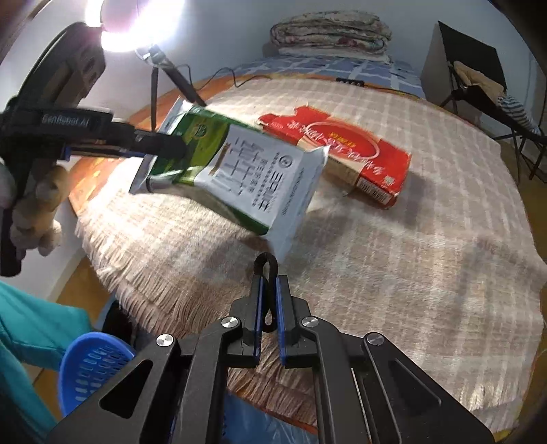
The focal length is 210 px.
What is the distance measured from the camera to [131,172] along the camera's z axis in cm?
27.5

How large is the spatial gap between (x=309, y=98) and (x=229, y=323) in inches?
15.29

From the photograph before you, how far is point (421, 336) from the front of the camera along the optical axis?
0.334 feet

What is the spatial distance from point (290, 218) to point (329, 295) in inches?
2.33

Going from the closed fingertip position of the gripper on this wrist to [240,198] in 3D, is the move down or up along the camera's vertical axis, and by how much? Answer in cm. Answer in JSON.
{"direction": "up", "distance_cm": 5.6}

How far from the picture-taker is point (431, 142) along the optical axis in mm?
225

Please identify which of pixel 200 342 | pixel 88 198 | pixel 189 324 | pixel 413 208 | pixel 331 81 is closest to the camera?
pixel 200 342

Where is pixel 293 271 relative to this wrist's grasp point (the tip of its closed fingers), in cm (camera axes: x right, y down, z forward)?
(1.7, -0.5, 1.8)

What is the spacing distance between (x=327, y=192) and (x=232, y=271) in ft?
0.352

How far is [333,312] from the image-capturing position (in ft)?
0.413

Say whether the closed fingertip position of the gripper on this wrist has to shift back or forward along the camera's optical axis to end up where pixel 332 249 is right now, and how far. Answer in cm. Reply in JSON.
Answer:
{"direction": "forward", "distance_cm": 2.2}

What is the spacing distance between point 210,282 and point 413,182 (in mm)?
217

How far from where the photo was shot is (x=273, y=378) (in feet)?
0.349

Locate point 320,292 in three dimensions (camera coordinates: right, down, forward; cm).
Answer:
(3.5, 4.4, 13.5)

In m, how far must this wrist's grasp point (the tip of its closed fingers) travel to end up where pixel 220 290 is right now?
0.042

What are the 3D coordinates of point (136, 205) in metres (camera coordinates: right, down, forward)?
(-0.163, -0.026, 0.223)

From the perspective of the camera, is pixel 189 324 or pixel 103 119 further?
pixel 189 324

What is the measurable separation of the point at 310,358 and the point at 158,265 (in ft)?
0.502

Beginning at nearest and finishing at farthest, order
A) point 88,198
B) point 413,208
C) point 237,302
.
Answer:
point 237,302 < point 413,208 < point 88,198

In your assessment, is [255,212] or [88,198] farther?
[88,198]

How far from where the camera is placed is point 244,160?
0.148 metres

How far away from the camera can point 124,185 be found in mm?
258

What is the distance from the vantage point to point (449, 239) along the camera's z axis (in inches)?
5.20

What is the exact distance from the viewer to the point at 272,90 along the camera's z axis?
1.263ft

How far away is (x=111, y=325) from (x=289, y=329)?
1.926ft

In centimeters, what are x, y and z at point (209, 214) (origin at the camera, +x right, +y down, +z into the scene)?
(-5.5, -1.2, 19.1)

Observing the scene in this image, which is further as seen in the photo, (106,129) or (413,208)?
(413,208)
